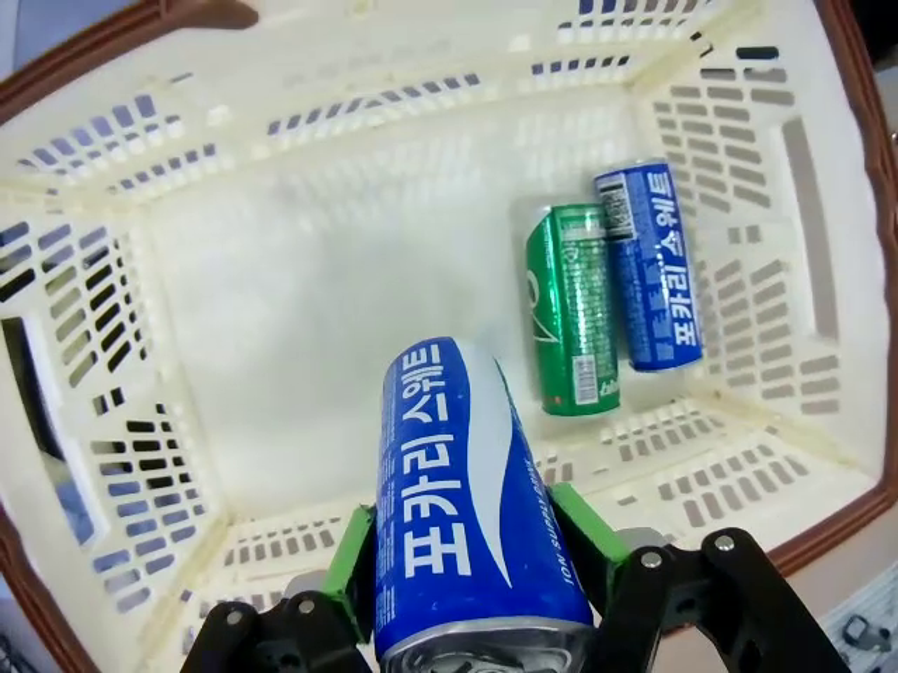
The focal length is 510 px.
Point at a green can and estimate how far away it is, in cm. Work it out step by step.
Pixel: (568, 279)
Opposite edges: (563, 207), (580, 413)
Apparent span = sqrt((580 - 563)^2 + (413 - 207)^2) = 207 px
Real span: about 12.3 cm
Depth = focal length * real span / apparent span = 510 * 12.3 / 207 = 30.3 cm
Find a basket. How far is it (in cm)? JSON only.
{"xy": [275, 199], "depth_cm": 30.3}
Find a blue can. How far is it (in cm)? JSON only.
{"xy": [637, 195], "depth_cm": 28.0}
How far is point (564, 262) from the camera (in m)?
0.284
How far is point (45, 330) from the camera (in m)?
0.185
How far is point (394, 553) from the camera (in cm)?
11.2
